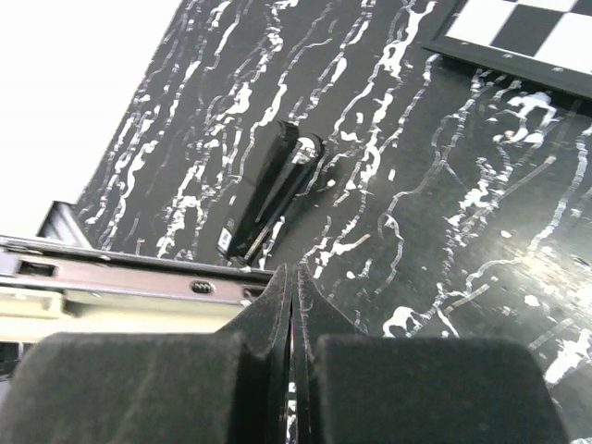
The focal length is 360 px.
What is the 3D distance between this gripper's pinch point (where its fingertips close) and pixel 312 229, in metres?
0.20

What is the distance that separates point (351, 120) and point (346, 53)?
0.255 ft

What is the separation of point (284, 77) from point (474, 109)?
8.31 inches

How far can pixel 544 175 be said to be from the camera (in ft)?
0.84

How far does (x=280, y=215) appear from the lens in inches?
14.75

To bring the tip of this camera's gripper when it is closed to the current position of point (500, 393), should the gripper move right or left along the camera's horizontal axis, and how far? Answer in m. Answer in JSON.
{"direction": "right", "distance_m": 0.019}

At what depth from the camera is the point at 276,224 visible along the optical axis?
1.237ft

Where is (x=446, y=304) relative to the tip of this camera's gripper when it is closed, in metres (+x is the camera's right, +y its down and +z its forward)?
(0.116, 0.041, 0.127)

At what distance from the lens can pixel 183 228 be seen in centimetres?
45.3

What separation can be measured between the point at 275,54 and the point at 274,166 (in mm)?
172

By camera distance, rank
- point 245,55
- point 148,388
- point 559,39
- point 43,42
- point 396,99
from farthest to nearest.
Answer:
point 43,42
point 245,55
point 396,99
point 559,39
point 148,388

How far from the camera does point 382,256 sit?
0.31m

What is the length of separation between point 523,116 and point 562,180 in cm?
5.8

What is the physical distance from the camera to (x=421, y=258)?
11.51 inches

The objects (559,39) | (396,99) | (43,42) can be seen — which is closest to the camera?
(559,39)

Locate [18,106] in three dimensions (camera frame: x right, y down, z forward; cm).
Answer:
(-41.2, -17.6, 53.1)

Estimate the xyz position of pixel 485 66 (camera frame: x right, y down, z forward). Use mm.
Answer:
(144, -122, 274)

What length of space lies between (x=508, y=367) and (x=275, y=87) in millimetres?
422

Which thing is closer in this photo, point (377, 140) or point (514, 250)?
point (514, 250)

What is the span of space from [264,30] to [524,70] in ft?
1.00

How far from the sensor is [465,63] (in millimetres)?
290

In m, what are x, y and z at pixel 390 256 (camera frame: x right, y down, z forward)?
(0.080, 0.026, 0.306)

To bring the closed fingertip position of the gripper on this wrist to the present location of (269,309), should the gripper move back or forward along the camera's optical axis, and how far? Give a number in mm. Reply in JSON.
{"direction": "back", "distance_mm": 53}

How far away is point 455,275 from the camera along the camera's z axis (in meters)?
0.28

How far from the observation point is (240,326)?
84 millimetres

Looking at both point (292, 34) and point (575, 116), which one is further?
point (292, 34)

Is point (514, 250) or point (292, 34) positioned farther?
point (292, 34)
